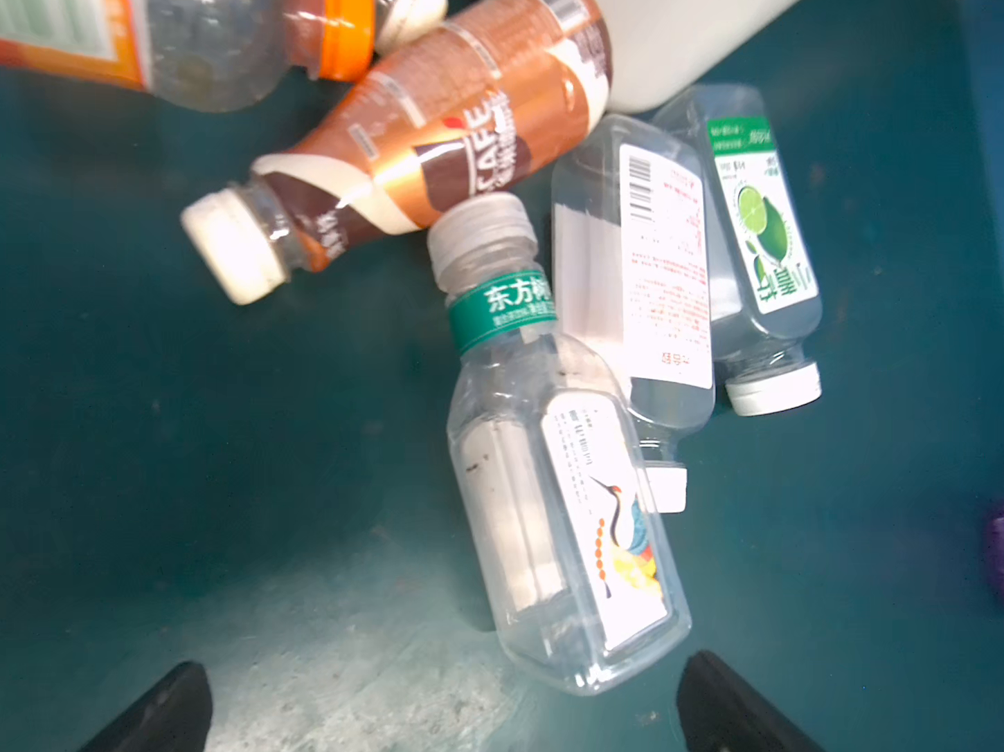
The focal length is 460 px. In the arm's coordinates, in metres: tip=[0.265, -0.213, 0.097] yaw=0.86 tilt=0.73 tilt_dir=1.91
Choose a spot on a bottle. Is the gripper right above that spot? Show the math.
Bottle: at (590, 610)
Spot straight below the gripper: (341, 586)
Gap right in the picture ≈ 0.065 m
Gap up in the picture ≈ -0.002 m
Picture right, in the arm's axes = (cos(yaw), sin(yaw)) = (cos(0.86), sin(0.86)) = (0.652, 0.758)
Picture up, in the arm's axes = (-sin(yaw), cos(yaw)) = (-0.758, 0.652)
Move = gap right × picture right + gap up × picture up = 0.065 × (0.652, 0.758) + (-0.002) × (-0.758, 0.652) = (0.044, 0.048) m
Target = tip + move = (0.265, -0.213) + (0.044, 0.048) = (0.309, -0.165) m
Distance to move = √(0.044² + 0.048²) = 0.065 m
Lined up (within 0.02 m)? 0.065 ≥ 0.02, so no
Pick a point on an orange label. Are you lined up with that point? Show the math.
Orange label: at (41, 11)
Spot straight below the gripper: (341, 586)
Gap right in the picture ≈ -0.088 m
Gap up in the picture ≈ 0.142 m
Picture right, in the arm's axes = (cos(yaw), sin(yaw)) = (cos(0.86), sin(0.86)) = (0.652, 0.758)
Picture up, in the arm's axes = (-sin(yaw), cos(yaw)) = (-0.758, 0.652)
Move = gap right × picture right + gap up × picture up = -0.088 × (0.652, 0.758) + 0.142 × (-0.758, 0.652) = (-0.165, 0.026) m
Target = tip + move = (0.265, -0.213) + (-0.165, 0.026) = (0.100, -0.187) m
Distance to move = √((-0.165)² + 0.026²) = 0.167 m
Lined up (within 0.02 m)? 0.167 ≥ 0.02, so no
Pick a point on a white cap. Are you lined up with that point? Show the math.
White cap: at (221, 224)
Spot straight below the gripper: (341, 586)
Gap right in the picture ≈ -0.047 m
Gap up in the picture ≈ 0.108 m
Picture right, in the arm's axes = (cos(yaw), sin(yaw)) = (cos(0.86), sin(0.86)) = (0.652, 0.758)
Picture up, in the arm's axes = (-sin(yaw), cos(yaw)) = (-0.758, 0.652)
Move = gap right × picture right + gap up × picture up = -0.047 × (0.652, 0.758) + 0.108 × (-0.758, 0.652) = (-0.113, 0.035) m
Target = tip + move = (0.265, -0.213) + (-0.113, 0.035) = (0.152, -0.178) m
Distance to move = √((-0.113)² + 0.035²) = 0.118 m
Lined up (within 0.02 m)? 0.118 ≥ 0.02, so no
